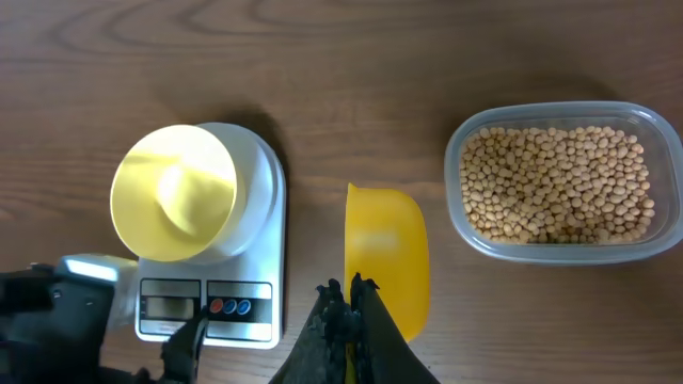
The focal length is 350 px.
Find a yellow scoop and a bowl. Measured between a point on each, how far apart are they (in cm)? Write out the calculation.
Yellow scoop: at (385, 239), depth ≈ 11.6 cm
Bowl: at (630, 117), depth ≈ 25.6 cm
Difference in the image plane ≈ 21.5 cm
Depth difference = 25.6 − 11.6 = 14.0 cm
Straight-line distance = √(difference in the image plane² + depth difference²) = √(21.5² + 14.0²) = 25.7 cm
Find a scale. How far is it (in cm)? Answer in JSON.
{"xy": [228, 281], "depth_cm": 33.3}
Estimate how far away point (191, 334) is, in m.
0.257
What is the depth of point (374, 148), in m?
0.357
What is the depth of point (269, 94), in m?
0.391
